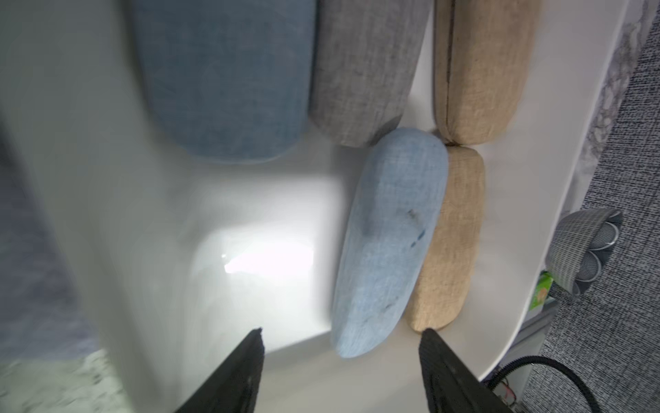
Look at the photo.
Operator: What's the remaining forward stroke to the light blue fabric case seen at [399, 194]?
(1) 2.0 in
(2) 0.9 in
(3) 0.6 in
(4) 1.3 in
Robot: 1
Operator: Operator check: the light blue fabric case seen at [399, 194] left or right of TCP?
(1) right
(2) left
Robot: 1
